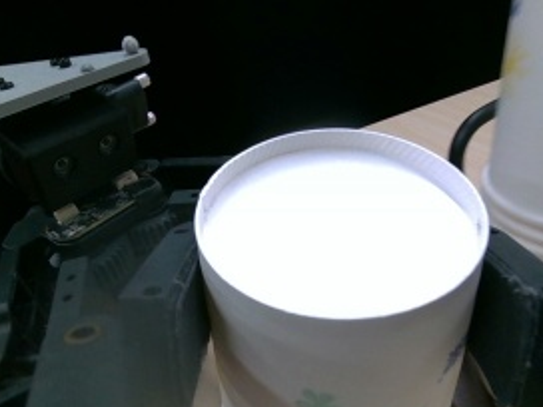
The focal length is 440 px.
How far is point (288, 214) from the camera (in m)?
0.086
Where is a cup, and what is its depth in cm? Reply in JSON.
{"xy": [344, 220], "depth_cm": 8.4}
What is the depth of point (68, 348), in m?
0.061
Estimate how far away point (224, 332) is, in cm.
8.1
